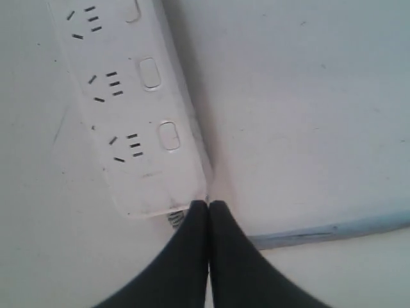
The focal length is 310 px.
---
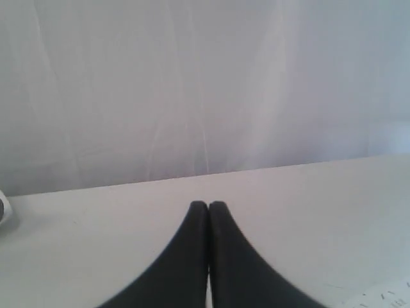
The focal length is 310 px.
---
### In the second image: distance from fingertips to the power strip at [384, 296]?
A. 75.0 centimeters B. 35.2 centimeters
B. 35.2 centimeters

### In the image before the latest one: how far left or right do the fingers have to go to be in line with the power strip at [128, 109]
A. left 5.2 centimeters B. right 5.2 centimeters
A. left 5.2 centimeters

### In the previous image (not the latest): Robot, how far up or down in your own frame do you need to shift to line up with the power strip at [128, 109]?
up 1.7 centimeters

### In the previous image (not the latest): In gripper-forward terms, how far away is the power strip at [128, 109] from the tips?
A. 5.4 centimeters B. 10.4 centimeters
B. 10.4 centimeters

